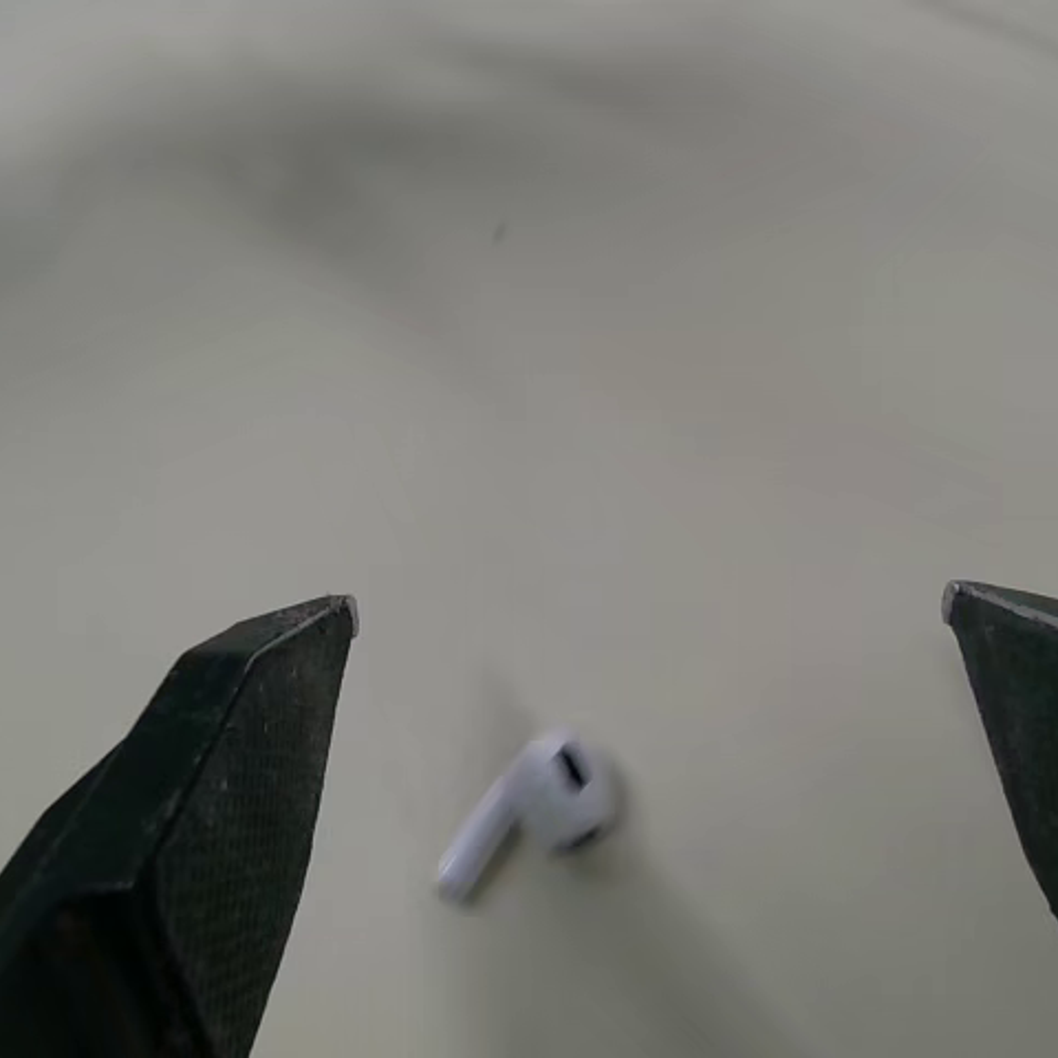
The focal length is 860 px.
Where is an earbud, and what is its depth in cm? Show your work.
Location: (532, 807)
Edges: (448, 847), (612, 765)
Apparent size = sqrt((612 - 448)**2 + (847 - 765)**2) = 183 px
Actual size ~ 2.8 cm
Distance = focal length * actual size / apparent size = 860 * 2.8 / 183 = 13.2 cm
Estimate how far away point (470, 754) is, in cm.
14.2
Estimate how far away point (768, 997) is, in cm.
10.5
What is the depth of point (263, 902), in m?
0.072
